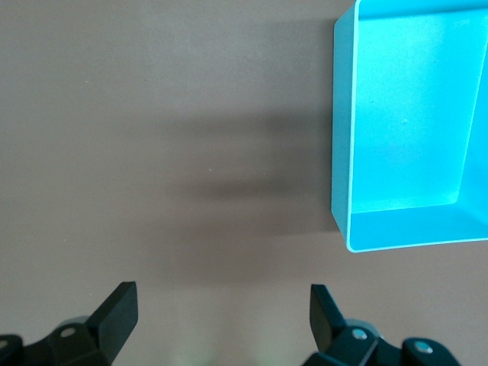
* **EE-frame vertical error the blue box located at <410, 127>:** 11.3cm up
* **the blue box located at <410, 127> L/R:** right
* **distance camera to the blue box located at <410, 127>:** 46.0cm
